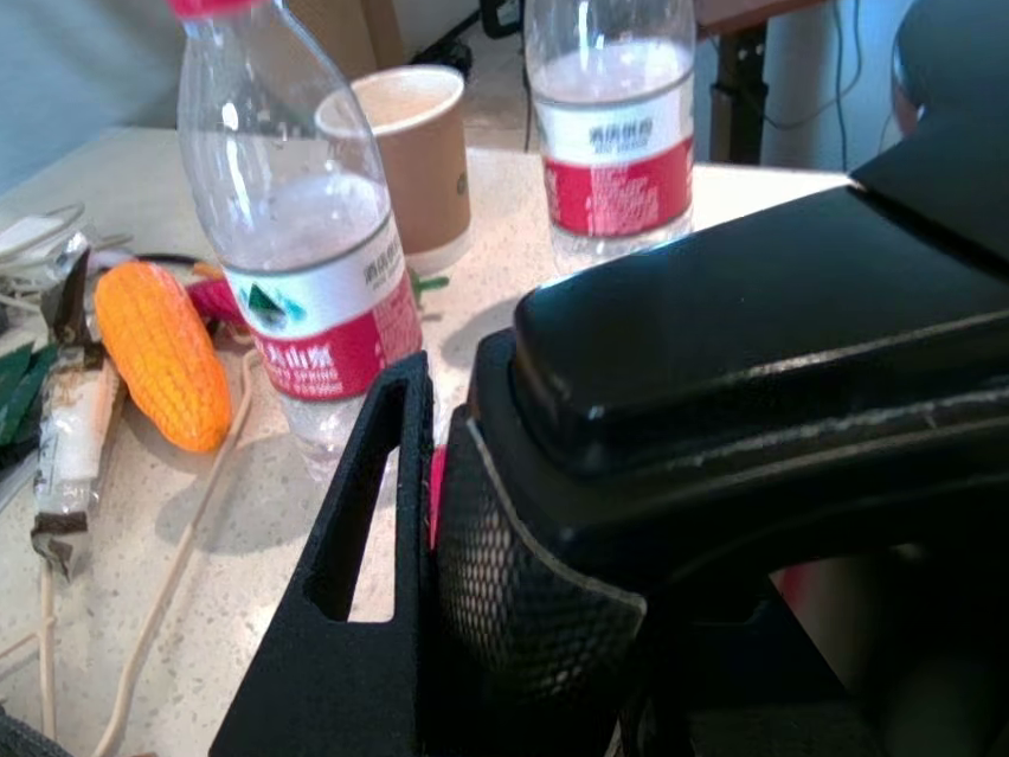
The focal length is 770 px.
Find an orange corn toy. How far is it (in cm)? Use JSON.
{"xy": [153, 331], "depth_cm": 37.8}
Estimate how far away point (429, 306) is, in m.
0.43
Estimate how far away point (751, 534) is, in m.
0.07
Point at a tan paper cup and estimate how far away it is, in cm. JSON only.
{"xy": [411, 94], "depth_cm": 41.4}
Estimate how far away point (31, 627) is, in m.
0.31
